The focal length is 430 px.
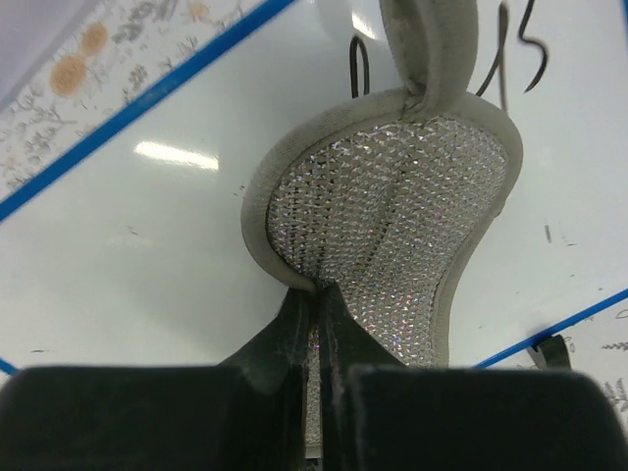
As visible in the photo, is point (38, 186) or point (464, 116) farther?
point (38, 186)

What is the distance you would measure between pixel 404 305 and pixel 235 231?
74 mm

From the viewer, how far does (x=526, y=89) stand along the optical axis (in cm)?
15.5

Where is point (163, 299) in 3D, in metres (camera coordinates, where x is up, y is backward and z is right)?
(-0.028, -0.187, -0.066)

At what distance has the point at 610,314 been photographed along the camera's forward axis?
0.784 ft

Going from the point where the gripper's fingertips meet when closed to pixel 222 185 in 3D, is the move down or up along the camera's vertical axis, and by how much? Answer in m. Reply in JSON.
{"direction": "up", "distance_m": 0.039}

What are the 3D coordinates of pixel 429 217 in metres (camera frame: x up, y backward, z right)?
(0.005, -0.124, 0.034)

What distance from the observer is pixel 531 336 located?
22.6 cm

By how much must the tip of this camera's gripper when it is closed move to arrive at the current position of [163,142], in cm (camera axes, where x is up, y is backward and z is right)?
(5.3, -0.3, -5.4)

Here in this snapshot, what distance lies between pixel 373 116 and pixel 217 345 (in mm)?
147

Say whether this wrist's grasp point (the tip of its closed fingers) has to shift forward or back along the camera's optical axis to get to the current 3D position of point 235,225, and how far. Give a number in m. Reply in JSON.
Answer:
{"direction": "forward", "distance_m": 0.023}

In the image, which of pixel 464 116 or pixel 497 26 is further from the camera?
pixel 497 26

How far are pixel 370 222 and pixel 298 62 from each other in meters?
0.063

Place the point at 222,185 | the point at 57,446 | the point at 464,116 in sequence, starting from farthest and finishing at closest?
the point at 222,185 → the point at 464,116 → the point at 57,446

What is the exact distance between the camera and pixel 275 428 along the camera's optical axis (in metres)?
0.049

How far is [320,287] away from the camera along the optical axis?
0.423ft

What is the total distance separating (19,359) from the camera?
7.62 inches

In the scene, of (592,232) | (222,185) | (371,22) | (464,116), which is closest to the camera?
(464,116)

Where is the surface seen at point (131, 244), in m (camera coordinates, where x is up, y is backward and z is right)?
(-0.004, -0.171, -0.073)

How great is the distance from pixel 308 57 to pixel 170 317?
126 millimetres

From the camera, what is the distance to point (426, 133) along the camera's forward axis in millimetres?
105

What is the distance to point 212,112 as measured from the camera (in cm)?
14.8

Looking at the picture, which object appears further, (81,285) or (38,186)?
(81,285)

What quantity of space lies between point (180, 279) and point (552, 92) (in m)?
0.165

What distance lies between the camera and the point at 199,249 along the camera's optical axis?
0.176 metres

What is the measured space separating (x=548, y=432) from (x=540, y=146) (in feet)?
0.534

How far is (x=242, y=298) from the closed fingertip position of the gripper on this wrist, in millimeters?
54
